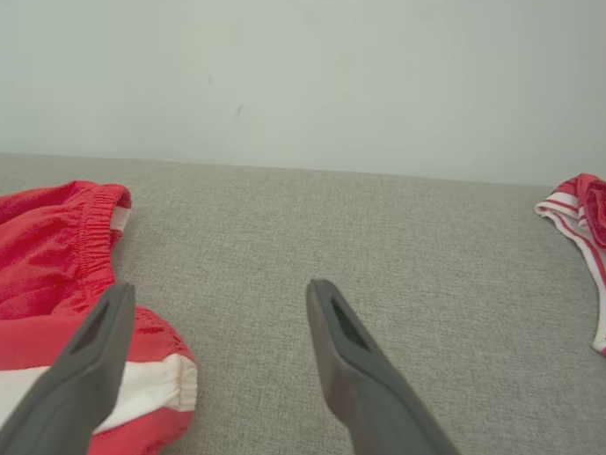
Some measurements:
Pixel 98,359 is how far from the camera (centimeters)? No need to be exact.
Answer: 8
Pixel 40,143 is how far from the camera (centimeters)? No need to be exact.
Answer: 57
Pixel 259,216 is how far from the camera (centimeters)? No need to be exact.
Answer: 32
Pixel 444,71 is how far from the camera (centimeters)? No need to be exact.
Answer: 49
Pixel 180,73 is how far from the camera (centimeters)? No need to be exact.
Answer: 50
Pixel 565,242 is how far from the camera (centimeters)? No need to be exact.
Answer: 32
